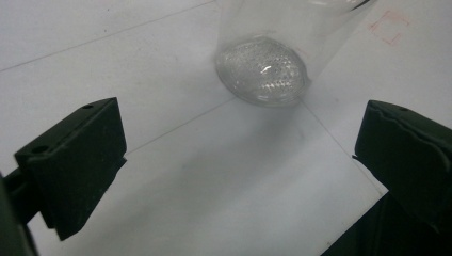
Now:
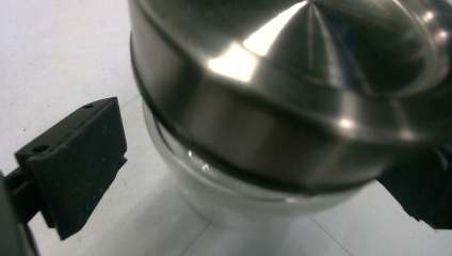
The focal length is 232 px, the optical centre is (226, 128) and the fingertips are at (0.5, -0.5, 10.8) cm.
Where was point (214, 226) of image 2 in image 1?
[239, 100]
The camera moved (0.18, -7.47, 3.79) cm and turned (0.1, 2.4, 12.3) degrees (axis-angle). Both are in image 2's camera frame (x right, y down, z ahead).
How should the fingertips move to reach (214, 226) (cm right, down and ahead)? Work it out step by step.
Same point in image 1: (239, 100)
Lens distortion: small
Corrected for the turn = (239, 100) rotated by (-0.1, -2.4, -12.3) degrees = (223, 99)
Shift in y = 99 − 226 = -127 px
Pixels from centre = 99 − 128 = -29 px
Depth = (focal length × move down − pixels from centre × move ahead) ÷ shift = (232 × (-7.47) − (-29) × 3.79) ÷ (-127) = (-1733.04 − (-109.91)) ÷ (-127) = -1623.13 ÷ (-127) = 12.8 cm
Right of the camera = (x − centre x) × depth ÷ focal length = (214 − 226) × 12.8 ÷ 232 = -0.7 cm
Down from the camera = (y − centre y) × depth ÷ focal length = (226 − 128) × 12.8 ÷ 232 = 5.4 cm
From the fingertips = (right, down, depth) − fingertips = (-0.7, 5.4, 12.8) − (0.5, -0.5, 10.8) = (-1.2, 5.9, 2.0) cm
Between the fingers? no
